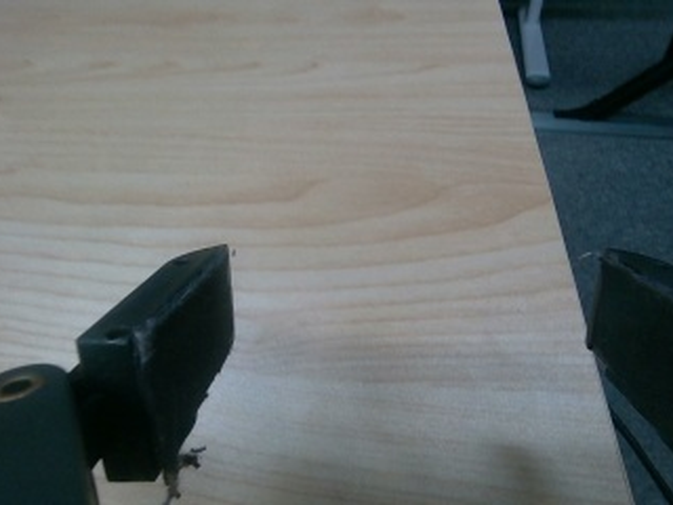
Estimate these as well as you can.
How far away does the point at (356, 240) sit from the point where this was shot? Somewhere near 6.5 inches.
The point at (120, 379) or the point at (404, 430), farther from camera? The point at (404, 430) is further.
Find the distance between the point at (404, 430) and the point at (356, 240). approx 2.7 inches
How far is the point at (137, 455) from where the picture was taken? The point at (137, 455) sits about 2.7 inches away.
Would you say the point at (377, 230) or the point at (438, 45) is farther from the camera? The point at (438, 45), it's more distant.
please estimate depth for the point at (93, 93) Looks like 9.7 inches.
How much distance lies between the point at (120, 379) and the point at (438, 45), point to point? Roughly 9.9 inches.
